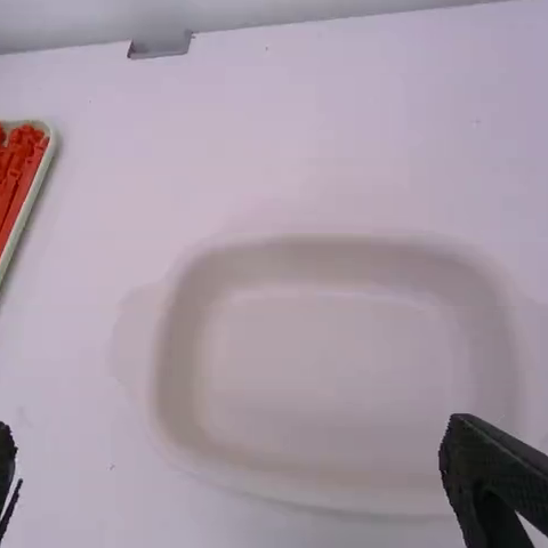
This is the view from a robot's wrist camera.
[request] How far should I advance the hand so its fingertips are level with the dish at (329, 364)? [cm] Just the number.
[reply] 14.5
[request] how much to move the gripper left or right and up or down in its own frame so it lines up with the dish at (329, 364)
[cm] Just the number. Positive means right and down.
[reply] (5.9, 8.8)
